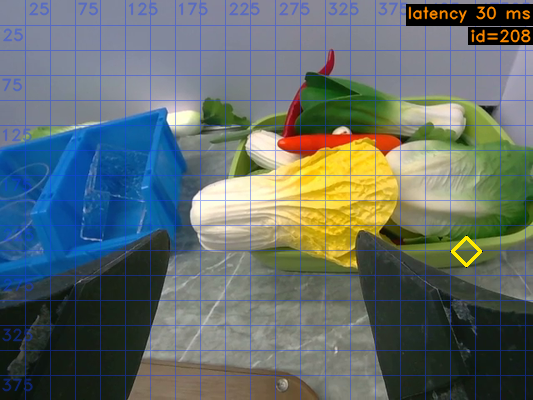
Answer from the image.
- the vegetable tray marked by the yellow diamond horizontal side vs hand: Right.
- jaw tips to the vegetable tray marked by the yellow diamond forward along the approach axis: 0.090 meters.
